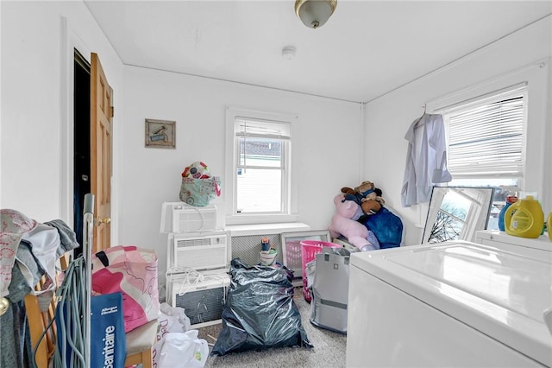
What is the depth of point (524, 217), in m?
1.269
